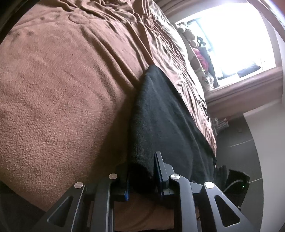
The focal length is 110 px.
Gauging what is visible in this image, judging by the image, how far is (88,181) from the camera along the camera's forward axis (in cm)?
9.1

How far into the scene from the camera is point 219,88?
1.51 meters

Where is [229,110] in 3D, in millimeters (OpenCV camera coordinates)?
(1543, -126, 1611)

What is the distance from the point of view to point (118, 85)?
0.622 feet

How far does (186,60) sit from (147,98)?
1.04 m

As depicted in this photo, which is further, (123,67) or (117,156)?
(123,67)

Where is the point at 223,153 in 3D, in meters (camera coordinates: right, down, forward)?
(1.391, 0.614, 1.515)

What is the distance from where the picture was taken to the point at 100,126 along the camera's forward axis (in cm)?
13.2

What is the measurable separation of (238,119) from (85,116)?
8.170ft

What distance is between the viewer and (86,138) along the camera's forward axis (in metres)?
0.11

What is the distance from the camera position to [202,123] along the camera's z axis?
661mm

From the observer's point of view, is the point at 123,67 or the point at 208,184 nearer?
the point at 208,184

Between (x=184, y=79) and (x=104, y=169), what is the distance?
2.211 feet

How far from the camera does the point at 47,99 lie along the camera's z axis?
0.283ft

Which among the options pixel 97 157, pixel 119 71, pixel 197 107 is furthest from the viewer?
pixel 197 107

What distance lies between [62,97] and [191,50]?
1.74 m

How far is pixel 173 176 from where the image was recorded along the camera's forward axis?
0.08m

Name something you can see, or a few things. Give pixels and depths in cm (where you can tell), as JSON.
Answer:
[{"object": "bright window", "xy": [234, 42]}, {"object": "brown blanket", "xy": [58, 89], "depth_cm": 10.1}]
